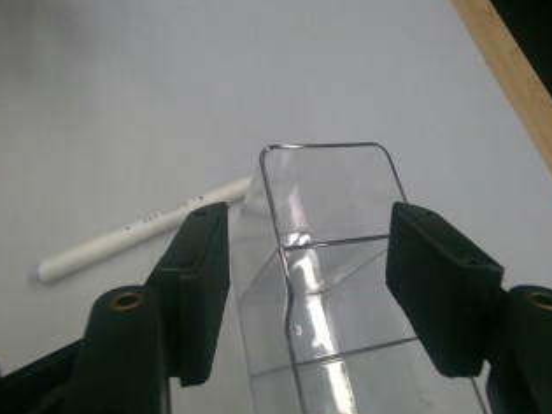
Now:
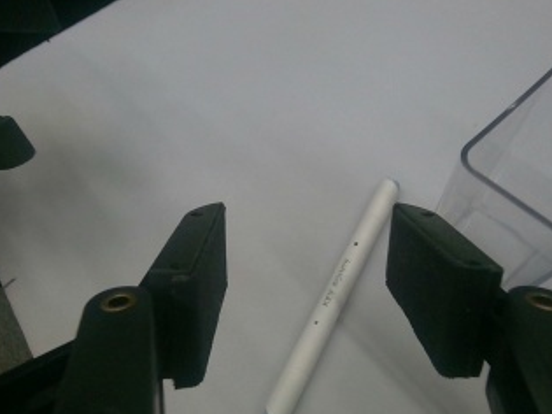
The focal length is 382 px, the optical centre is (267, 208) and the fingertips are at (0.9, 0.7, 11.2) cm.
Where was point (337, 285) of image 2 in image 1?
[164, 215]
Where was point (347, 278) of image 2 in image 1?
[177, 215]
